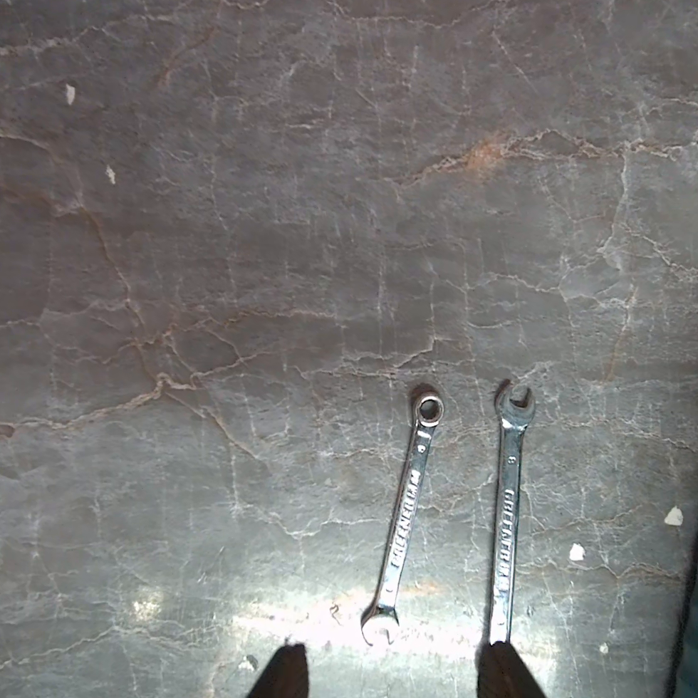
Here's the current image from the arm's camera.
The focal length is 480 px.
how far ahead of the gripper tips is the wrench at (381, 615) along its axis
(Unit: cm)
7.6 cm
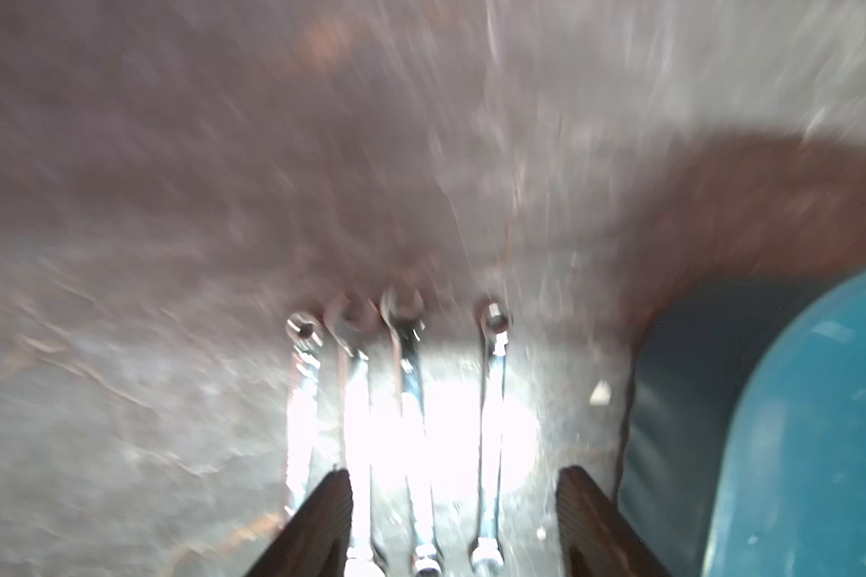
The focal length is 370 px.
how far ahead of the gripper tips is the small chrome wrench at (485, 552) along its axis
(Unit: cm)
3.3 cm
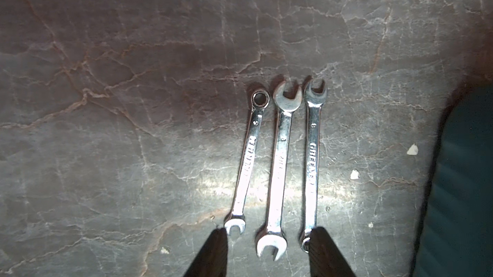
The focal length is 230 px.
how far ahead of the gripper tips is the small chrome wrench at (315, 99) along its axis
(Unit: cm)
7.9 cm
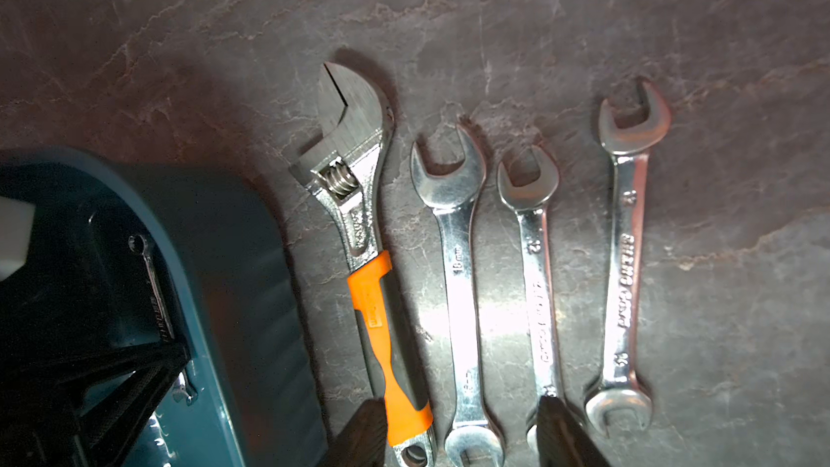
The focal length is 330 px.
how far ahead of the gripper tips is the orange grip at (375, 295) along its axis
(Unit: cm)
6.9 cm
